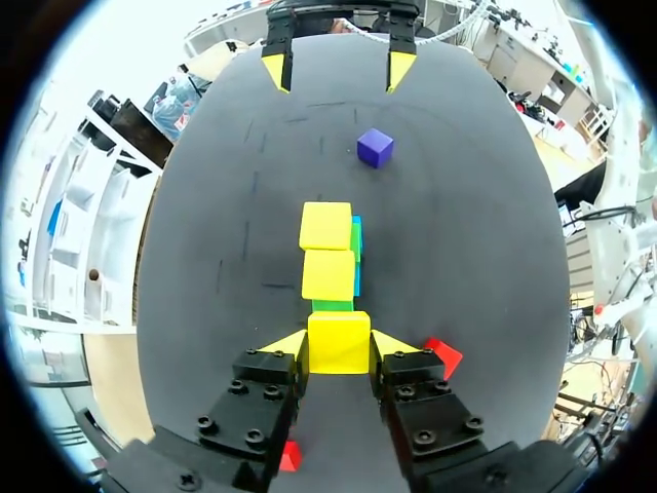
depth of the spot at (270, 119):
28 centimeters
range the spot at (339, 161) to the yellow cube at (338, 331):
21 centimeters
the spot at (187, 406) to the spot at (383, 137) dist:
44 centimeters
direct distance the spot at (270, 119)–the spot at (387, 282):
29 centimeters
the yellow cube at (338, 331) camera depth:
10 centimeters
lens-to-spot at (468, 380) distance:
18 centimeters
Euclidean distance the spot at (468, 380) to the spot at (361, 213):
23 centimeters
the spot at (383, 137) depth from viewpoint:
22 centimeters
